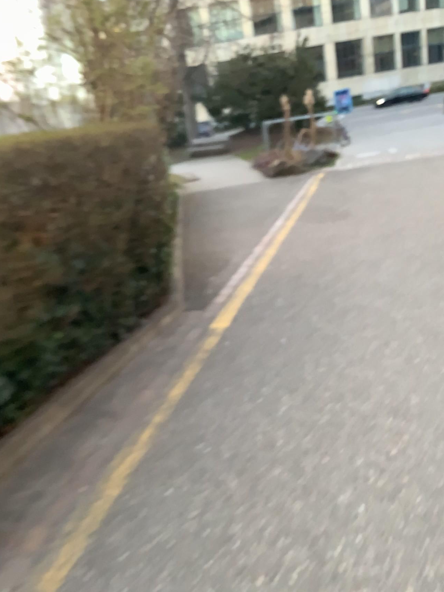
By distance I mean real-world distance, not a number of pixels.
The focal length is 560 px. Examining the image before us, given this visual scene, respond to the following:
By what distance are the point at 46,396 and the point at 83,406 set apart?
209 millimetres

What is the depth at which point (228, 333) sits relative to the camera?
13.0ft

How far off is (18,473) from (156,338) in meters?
1.63

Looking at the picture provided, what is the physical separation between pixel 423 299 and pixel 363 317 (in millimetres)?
469

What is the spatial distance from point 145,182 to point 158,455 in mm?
2202

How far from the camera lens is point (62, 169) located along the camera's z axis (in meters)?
3.02

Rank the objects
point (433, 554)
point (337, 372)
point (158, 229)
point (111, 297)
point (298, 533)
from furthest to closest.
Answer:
1. point (158, 229)
2. point (111, 297)
3. point (337, 372)
4. point (298, 533)
5. point (433, 554)

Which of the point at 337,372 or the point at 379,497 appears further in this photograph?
the point at 337,372

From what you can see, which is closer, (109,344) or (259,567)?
(259,567)

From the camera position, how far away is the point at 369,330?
3597 millimetres

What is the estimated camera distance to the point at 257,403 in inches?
115

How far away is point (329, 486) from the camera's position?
2177mm

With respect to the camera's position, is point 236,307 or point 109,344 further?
point 236,307

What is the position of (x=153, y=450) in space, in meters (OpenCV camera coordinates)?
(-0.32, 0.72, 2.64)

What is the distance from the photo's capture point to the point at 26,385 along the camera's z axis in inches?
114

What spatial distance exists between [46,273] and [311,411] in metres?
1.60

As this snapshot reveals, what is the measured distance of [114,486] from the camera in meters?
2.41

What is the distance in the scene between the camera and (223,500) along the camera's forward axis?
7.25 feet

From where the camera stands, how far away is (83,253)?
11.0ft

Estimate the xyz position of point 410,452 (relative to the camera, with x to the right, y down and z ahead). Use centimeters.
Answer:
(76, 64, 229)

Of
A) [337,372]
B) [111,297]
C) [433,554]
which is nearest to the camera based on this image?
[433,554]

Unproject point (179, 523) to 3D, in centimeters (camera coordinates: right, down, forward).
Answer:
(-16, 85, 212)

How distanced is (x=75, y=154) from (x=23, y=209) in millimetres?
563
